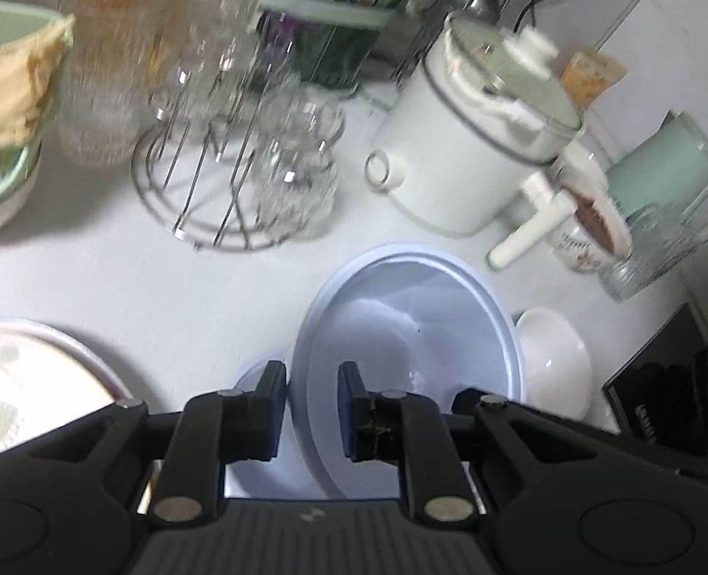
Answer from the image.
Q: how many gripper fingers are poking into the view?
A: there are two gripper fingers.
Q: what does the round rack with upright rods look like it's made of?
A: metal wire
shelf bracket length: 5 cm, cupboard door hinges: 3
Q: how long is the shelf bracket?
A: 5 cm
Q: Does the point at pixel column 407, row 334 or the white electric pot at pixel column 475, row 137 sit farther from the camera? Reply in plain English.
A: Of the point at pixel column 407, row 334 and the white electric pot at pixel column 475, row 137, the camera is farther from the white electric pot.
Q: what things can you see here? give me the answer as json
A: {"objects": ["white pot with a lid", "pale blue bowl-shaped container", "wire rack", "clear glasses", "plate", "mint green container", "small white bowl", "black gripper"]}
